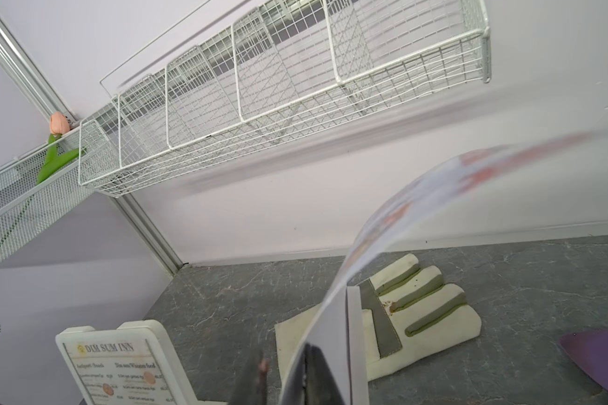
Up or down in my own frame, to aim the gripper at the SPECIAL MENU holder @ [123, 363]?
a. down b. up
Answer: a
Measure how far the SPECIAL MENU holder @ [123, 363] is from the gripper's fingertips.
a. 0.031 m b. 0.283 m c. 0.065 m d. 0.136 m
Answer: b
